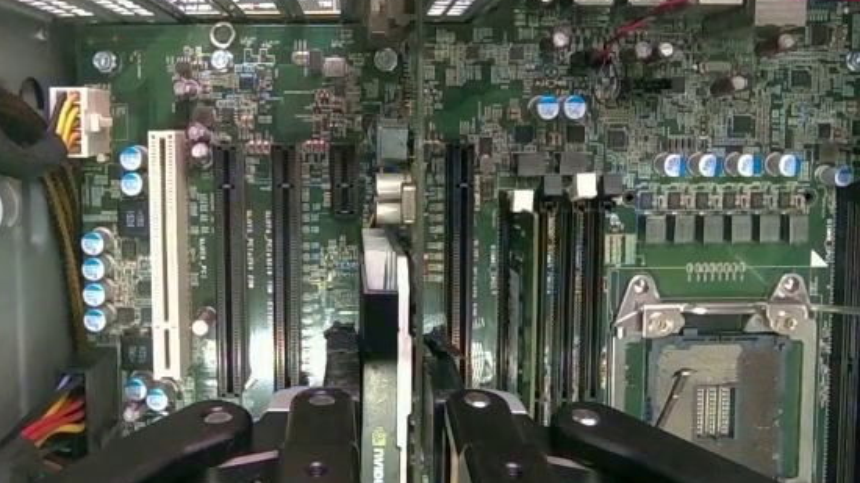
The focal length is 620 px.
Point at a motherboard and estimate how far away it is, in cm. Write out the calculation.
Location: (607, 230)
Edge pixels: (85, 274), (836, 229)
Size in pixels = √((836 - 85)² + (274 - 229)²) = 752 px
Real size ≈ 27.0 cm
Distance from the camera = focal length × real size / size in pixels = 620 × 27.0 / 752 = 22.3 cm
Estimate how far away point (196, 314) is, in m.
0.219
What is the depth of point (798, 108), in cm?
22.0
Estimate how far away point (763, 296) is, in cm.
22.4
